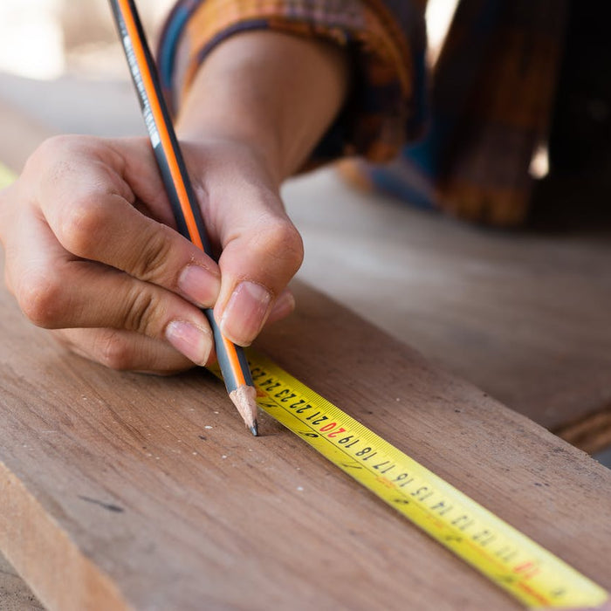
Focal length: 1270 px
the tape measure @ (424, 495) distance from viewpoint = 39 centimetres
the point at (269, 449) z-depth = 41 centimetres
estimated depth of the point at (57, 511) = 37 centimetres
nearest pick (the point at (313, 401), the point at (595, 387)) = the point at (313, 401)
